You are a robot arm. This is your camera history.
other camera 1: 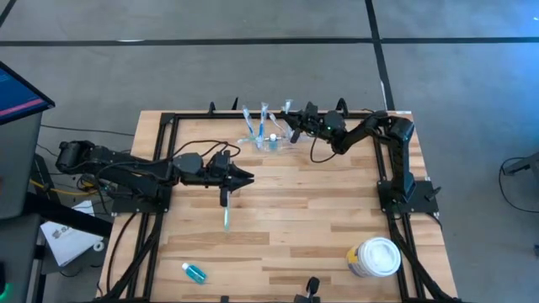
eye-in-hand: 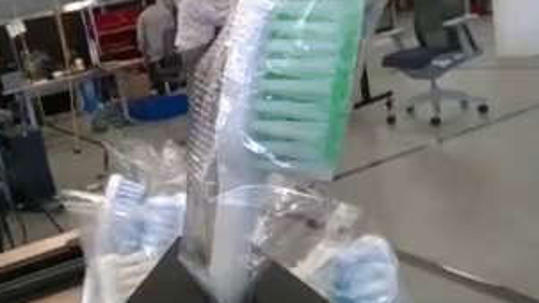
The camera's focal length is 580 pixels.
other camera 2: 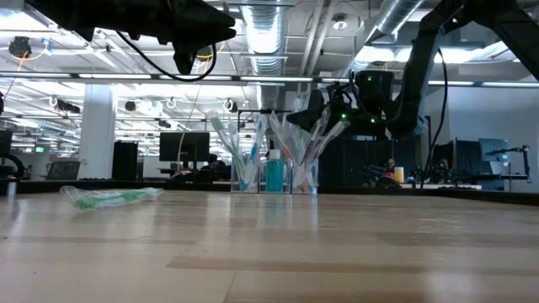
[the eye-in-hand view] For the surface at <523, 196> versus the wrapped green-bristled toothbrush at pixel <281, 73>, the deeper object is the surface at <523, 196>.
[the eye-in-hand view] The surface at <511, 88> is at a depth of 5.03 m.
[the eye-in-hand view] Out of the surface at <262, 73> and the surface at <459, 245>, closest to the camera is the surface at <262, 73>.
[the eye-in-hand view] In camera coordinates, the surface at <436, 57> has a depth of 4.41 m.
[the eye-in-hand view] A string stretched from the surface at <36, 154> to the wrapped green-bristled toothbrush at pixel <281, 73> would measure 3.93 m.
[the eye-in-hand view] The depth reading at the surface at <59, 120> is 5.59 m.
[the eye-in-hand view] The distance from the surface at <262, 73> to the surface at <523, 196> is 3.01 m.
